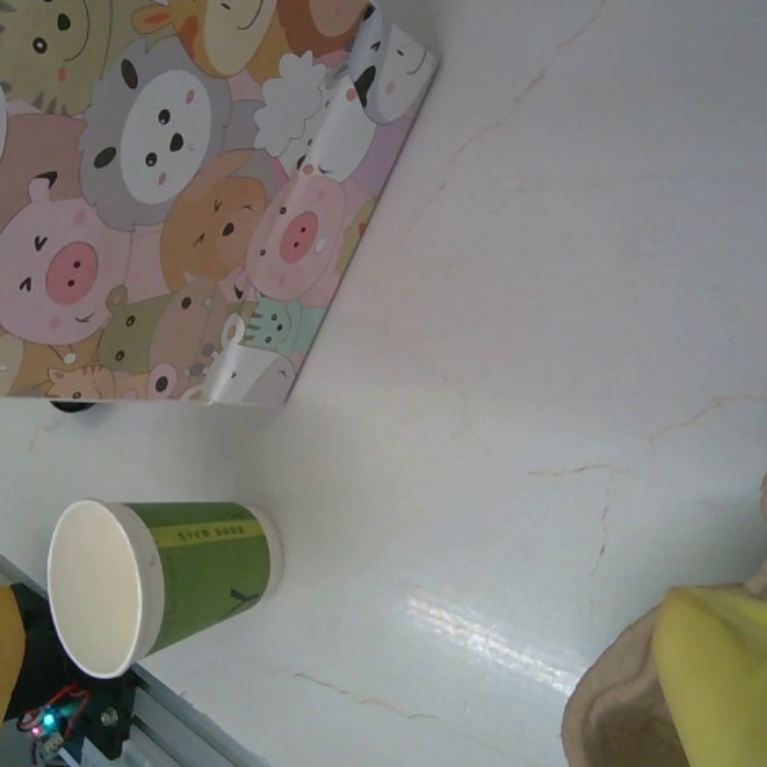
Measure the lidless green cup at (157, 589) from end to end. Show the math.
Physical span: about 12.4 cm
Opposite edges: (48, 589), (273, 589)
Span in the image = 273 - 48 = 225 px
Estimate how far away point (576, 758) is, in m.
0.230
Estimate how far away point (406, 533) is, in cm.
33.3
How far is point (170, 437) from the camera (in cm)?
46.3
